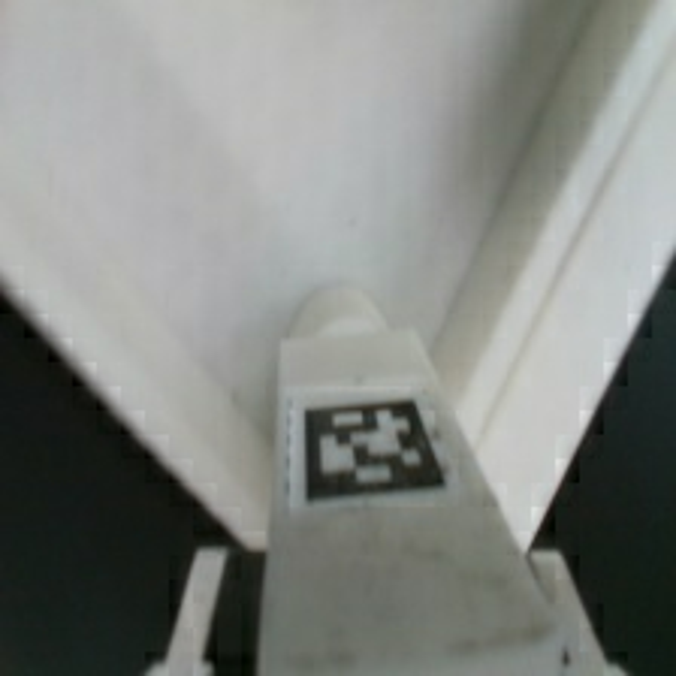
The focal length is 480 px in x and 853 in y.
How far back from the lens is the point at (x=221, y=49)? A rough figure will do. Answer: 123 millimetres
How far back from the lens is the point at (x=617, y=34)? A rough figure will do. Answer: 114 millimetres
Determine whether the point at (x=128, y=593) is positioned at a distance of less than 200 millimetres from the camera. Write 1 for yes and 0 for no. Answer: 1
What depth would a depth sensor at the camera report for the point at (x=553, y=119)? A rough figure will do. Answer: 126 millimetres
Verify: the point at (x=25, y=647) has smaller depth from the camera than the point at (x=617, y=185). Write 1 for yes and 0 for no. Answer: 0
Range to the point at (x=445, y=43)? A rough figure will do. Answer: 129 millimetres
